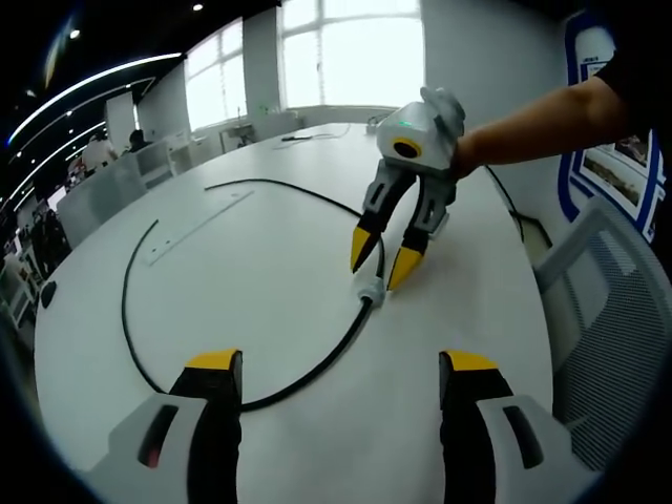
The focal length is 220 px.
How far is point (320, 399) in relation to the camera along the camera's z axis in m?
0.148

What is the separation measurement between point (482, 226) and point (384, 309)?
264mm

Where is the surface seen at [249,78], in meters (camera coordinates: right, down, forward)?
(-1.240, -2.417, 2.153)

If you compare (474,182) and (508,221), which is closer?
(508,221)

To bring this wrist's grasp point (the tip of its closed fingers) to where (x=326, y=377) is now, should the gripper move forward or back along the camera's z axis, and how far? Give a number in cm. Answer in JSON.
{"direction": "forward", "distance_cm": 4.8}

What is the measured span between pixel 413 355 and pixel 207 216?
436mm

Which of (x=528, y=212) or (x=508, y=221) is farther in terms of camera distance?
(x=528, y=212)

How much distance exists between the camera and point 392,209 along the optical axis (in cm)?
24.4

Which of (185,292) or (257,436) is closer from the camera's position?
(257,436)

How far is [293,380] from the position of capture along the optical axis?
16.1 centimetres

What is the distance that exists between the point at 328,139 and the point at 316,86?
176.3cm

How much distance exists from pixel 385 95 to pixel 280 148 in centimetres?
173.1

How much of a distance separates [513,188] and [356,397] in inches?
102.11

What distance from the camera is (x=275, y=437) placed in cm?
12.0

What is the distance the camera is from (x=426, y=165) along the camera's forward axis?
0.610ft

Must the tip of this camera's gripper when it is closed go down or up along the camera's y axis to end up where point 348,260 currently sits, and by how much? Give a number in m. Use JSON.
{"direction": "up", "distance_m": 0.050}

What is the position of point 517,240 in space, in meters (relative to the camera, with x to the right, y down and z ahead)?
(0.315, -0.024, 0.303)

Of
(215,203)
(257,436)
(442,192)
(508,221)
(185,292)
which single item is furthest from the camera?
(215,203)

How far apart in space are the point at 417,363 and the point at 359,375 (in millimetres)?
51

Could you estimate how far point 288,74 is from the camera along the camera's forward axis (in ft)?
6.737

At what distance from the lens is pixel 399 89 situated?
5.821ft

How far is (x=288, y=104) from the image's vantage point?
2329mm

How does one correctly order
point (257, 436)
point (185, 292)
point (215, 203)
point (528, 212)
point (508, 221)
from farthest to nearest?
point (528, 212) → point (215, 203) → point (508, 221) → point (185, 292) → point (257, 436)

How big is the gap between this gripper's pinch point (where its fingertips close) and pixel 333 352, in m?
0.068

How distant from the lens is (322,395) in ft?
0.496

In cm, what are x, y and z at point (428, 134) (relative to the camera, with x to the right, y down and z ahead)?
(7.2, -9.7, 15.2)

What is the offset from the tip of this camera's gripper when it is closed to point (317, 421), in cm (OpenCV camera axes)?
(-2.0, 6.8, 1.7)
